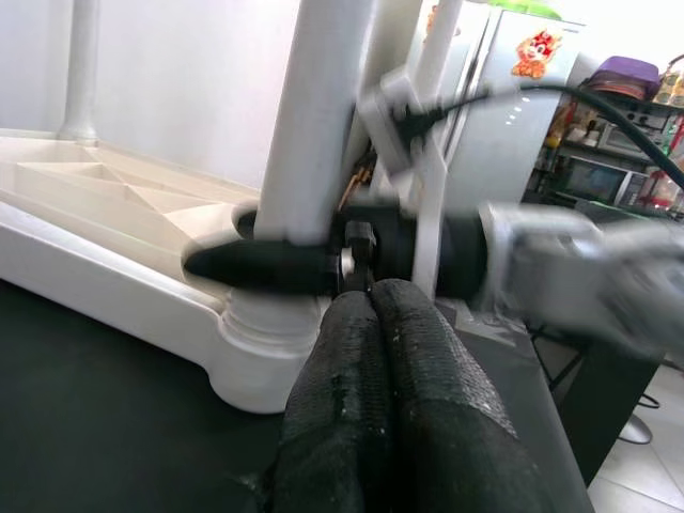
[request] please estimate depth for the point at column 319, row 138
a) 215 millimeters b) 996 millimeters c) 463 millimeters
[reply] a) 215 millimeters
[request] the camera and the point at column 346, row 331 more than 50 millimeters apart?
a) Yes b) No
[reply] a) Yes
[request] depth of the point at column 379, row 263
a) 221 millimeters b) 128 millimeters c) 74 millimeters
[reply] a) 221 millimeters
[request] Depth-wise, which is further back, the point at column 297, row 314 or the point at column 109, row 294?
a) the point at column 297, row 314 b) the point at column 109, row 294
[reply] b) the point at column 109, row 294
